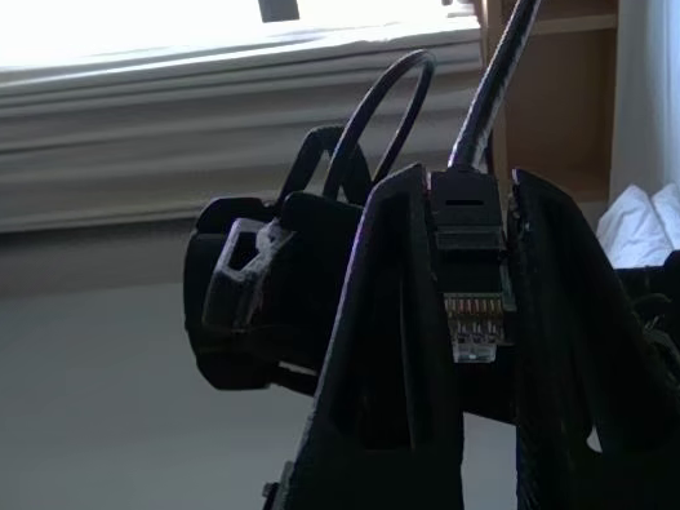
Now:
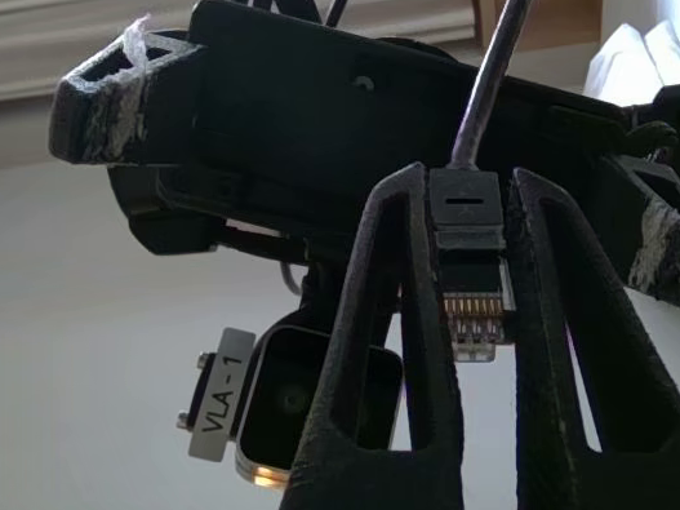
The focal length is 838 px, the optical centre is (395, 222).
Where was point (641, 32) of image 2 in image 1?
[649, 194]
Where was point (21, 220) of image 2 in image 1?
[31, 349]
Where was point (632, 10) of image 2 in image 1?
[640, 173]
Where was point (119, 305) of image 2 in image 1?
[121, 440]
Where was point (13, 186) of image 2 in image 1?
[26, 315]
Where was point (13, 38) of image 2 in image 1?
[44, 172]
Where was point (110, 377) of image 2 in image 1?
out of view
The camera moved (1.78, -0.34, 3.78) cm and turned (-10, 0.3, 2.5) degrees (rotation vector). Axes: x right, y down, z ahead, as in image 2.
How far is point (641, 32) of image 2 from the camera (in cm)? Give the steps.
In image 1: (649, 194)
Lens distortion: small
Without the rotation = (649, 194) rotated by (10, -0.3, -2.5) degrees = (645, 34)
Disparity in x = 645 - 641 = 4 px, too small to triangulate
Depth ~ 205.7 cm
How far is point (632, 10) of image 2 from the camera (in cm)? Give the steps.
In image 1: (640, 173)
Lens distortion: small
Without the rotation = (640, 173) rotated by (10, -0.3, -2.5) degrees = (636, 12)
Disparity in x = 636 - 632 = 4 px, too small to triangulate
Depth ~ 212.1 cm
